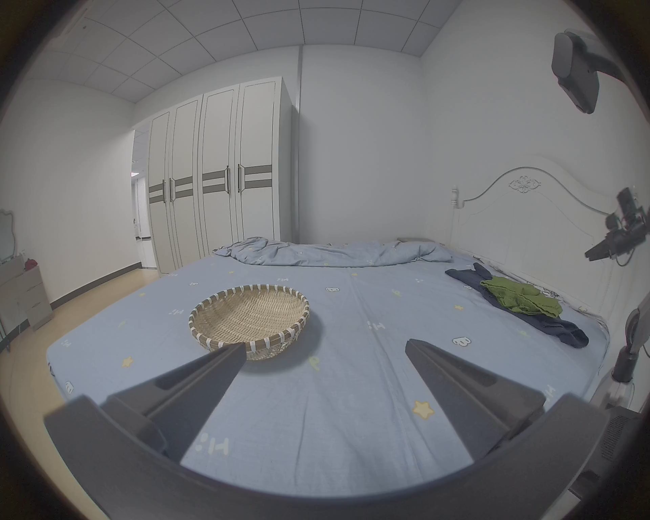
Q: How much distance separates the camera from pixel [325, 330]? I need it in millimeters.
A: 424mm
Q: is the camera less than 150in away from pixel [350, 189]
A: yes
